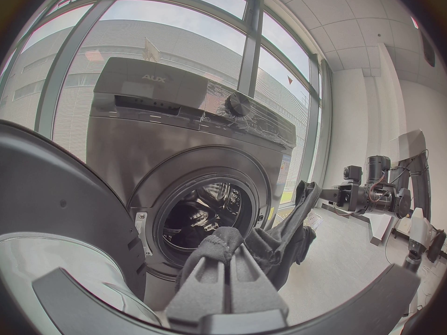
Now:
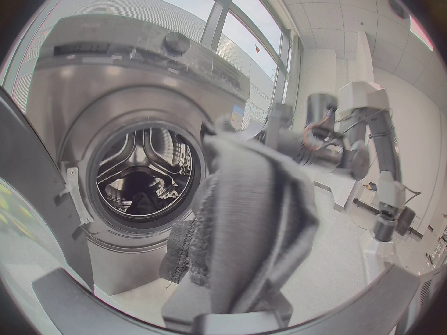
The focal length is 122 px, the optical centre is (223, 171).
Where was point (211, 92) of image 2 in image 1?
[266, 146]
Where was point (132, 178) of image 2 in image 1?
[179, 210]
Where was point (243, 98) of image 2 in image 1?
[291, 147]
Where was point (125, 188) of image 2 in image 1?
[171, 217]
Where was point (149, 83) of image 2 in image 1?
[216, 144]
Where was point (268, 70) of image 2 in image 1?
[301, 99]
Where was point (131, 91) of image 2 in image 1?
[201, 152]
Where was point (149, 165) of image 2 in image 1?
[196, 199]
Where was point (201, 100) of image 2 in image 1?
[257, 155]
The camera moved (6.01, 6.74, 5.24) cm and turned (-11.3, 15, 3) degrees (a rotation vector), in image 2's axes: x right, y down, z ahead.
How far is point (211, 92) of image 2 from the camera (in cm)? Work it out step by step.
In image 1: (266, 146)
Lens distortion: too large to triangulate
Depth by eye ≈ 29.0 cm
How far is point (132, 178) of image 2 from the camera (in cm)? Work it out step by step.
In image 1: (179, 210)
Lens distortion: too large to triangulate
Depth by eye ≈ 46.6 cm
